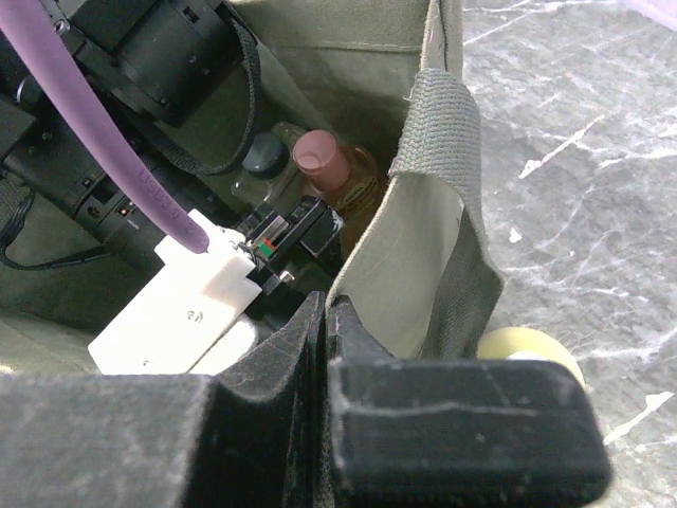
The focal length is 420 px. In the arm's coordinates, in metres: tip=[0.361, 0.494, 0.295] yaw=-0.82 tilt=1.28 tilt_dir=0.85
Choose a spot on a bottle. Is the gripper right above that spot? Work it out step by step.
Bottle: pixel (344, 177)
Spot straight below the gripper: (437, 372)
Gap right in the picture ≈ -0.031 m
Gap up in the picture ≈ 0.112 m
Picture right, in the arm's axes = (cos(yaw), sin(yaw)) = (cos(-0.82), sin(-0.82)) = (0.682, -0.731)
Picture up, in the arm's axes = (-sin(yaw), cos(yaw)) = (0.731, 0.682)
Move = gap right × picture right + gap up × picture up = -0.031 × (0.682, -0.731) + 0.112 × (0.731, 0.682) = (0.061, 0.099) m
Goal = tip + move = (0.361, 0.494) + (0.061, 0.099) = (0.422, 0.593) m
Length of the move = √(0.061² + 0.099²) = 0.116 m
Lined up (within 0.02 m)? 0.116 ≥ 0.02, so no
